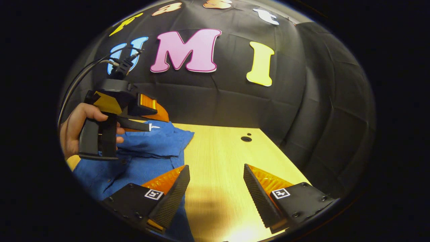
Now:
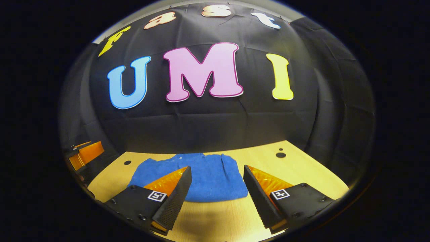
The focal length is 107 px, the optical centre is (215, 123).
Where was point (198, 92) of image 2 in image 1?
[176, 66]
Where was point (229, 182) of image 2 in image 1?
[178, 146]
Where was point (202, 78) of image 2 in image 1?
[182, 54]
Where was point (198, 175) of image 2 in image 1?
[156, 137]
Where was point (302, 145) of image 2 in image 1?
[277, 140]
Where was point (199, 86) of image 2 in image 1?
[178, 61]
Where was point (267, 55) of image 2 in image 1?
[251, 42]
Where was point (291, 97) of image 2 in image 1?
[268, 84]
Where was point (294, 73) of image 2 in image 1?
[279, 64]
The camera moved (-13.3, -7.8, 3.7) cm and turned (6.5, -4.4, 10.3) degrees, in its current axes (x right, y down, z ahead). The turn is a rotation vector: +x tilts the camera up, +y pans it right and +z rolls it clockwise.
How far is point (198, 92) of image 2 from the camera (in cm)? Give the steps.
Same point in image 1: (176, 66)
Lens distortion: too large to triangulate
Depth ≈ 44.3 cm
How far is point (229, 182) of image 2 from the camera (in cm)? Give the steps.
Same point in image 1: (178, 146)
Lens distortion: too large to triangulate
Depth ≈ 32.4 cm
